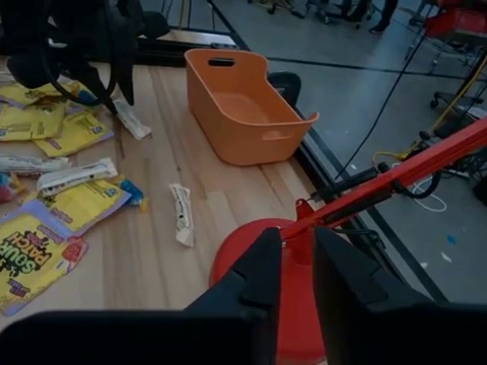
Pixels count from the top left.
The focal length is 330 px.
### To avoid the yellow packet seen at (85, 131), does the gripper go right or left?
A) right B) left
A

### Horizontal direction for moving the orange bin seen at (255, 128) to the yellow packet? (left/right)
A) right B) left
B

